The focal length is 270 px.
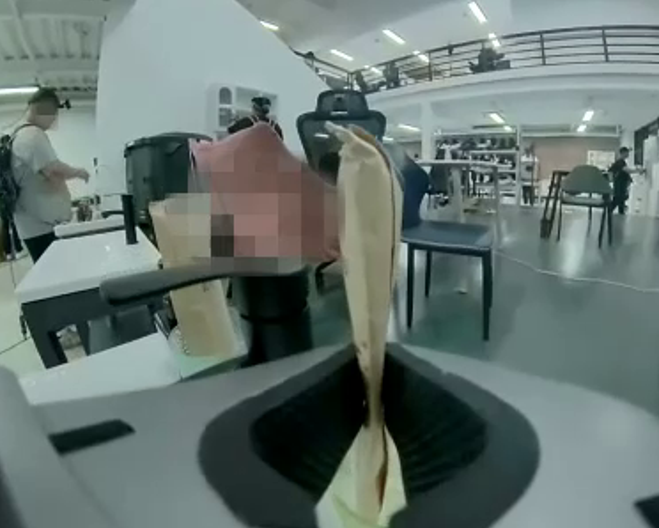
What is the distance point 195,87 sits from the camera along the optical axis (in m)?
2.656

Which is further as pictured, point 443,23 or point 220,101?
point 443,23

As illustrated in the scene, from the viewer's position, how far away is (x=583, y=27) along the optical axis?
2.243m

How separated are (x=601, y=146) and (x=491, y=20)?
12.634 ft

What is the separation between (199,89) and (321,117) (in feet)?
7.813

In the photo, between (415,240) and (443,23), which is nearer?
(415,240)

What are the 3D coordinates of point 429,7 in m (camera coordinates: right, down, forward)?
(2.128, -5.876, 4.154)

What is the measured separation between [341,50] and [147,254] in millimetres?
8503

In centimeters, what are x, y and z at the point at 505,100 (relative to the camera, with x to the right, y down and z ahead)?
(352.5, -326.1, 400.8)

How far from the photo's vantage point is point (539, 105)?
3.819 meters

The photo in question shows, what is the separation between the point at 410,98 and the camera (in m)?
5.095

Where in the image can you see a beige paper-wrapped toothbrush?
(367, 282)

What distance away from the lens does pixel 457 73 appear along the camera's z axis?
4.566 metres

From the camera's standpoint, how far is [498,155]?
4326 mm

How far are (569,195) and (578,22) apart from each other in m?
4.281

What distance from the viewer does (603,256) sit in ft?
5.110

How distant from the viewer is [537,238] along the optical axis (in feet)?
7.213

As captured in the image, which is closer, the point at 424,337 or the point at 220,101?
the point at 424,337
